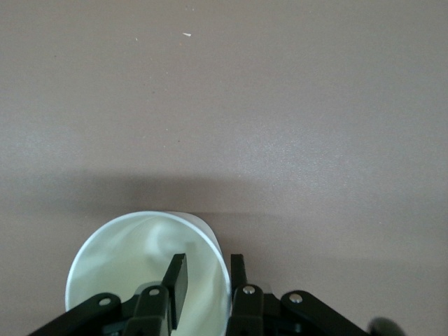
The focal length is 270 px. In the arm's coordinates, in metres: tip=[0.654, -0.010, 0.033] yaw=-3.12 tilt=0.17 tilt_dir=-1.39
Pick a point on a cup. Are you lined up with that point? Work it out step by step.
Cup: at (128, 253)
Spot straight below the gripper: (211, 254)
Gap right in the picture ~ -0.050 m
Gap up in the picture ~ 0.007 m
Picture right, in the arm's axes = (cos(yaw), sin(yaw)) = (cos(-3.12), sin(-3.12)) = (-1.000, -0.022)
Picture up, in the arm's axes = (-sin(yaw), cos(yaw)) = (0.022, -1.000)
Move = gap right * picture right + gap up * picture up = -0.050 * (-1.000, -0.022) + 0.007 * (0.022, -1.000) = (0.050, -0.006) m
Target = tip + move = (0.654, -0.010) + (0.050, -0.006) = (0.704, -0.016) m
Length of the move = sqrt(0.050**2 + (-0.006)**2) = 0.050 m
Lined up (within 0.02 m)? 0.050 >= 0.02, so no
